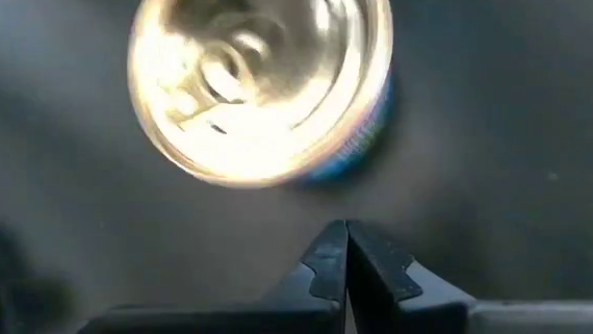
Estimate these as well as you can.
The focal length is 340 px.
How far off is the spot at pixel (27, 18) from whoever took this picture?
A) 8.6 in
B) 17.4 in
C) 35.5 in
-> A
How far back from the lens is the spot at pixel (242, 299)?
A) 2.1 in
B) 3.4 in
C) 1.3 in
D) 5.5 in
-> D
What's the spatial distance between the spot at pixel (27, 18) and the spot at pixel (398, 76)?
A) 18.5 in
B) 76.4 in
C) 9.1 in
D) 37.6 in
-> C
